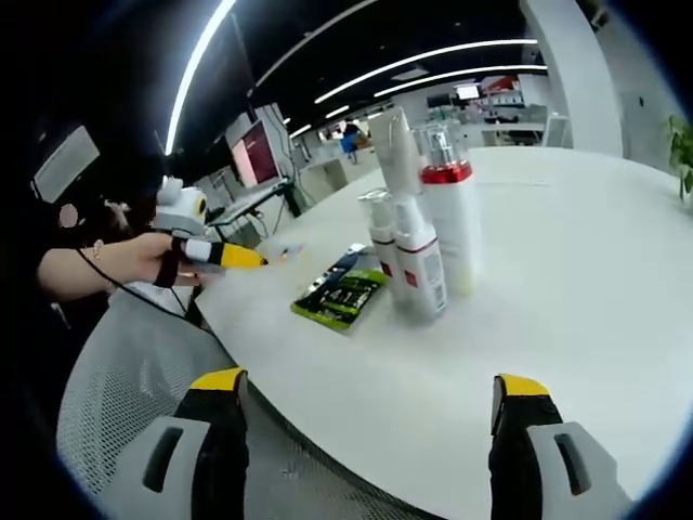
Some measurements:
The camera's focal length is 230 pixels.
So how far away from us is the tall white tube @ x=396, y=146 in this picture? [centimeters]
17.4cm
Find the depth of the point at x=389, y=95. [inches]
176.2in
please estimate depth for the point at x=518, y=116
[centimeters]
194.1cm
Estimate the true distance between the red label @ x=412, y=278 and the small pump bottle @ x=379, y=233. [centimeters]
4.8cm
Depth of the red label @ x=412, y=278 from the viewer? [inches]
7.4in
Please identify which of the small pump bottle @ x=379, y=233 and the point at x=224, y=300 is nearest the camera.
the small pump bottle @ x=379, y=233
